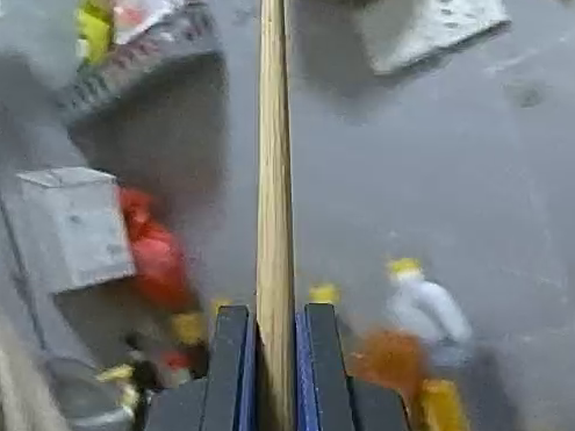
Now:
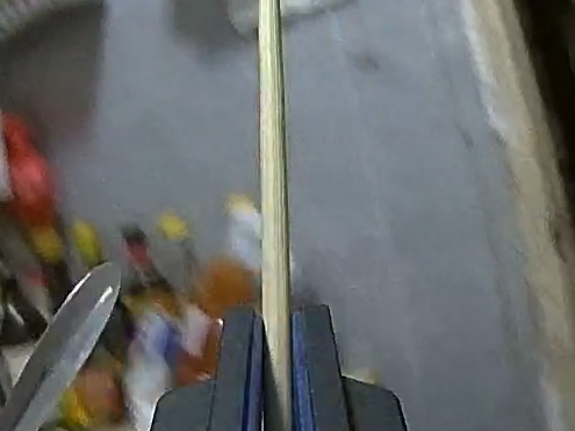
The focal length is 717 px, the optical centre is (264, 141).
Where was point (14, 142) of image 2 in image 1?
[137, 216]
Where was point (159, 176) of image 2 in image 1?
[302, 240]
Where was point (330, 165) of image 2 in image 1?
[496, 214]
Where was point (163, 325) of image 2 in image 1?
hidden
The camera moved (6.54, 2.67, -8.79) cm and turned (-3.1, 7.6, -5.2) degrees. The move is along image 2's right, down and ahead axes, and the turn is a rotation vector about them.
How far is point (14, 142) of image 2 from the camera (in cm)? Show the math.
Same point in image 1: (137, 216)
Lens distortion: too large to triangulate
Depth ≈ 105.4 cm
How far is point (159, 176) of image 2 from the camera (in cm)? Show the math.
Same point in image 1: (302, 240)
Lens distortion: small
Corrected for the turn = (302, 240) rotated by (3.1, -7.6, 5.2) degrees = (200, 200)
Parallax in x = 200 - 159 = 41 px
Pixels from centre = 200 - 264 = -64 px
Depth = (focal length * move right - pixels from centre * move ahead) / parallax = (717 * 6.54 - (-64) * (-8.79)) / 41 = (4689.18 - 562.56) / 41 = 4126.62 / 41 = 100.6 cm
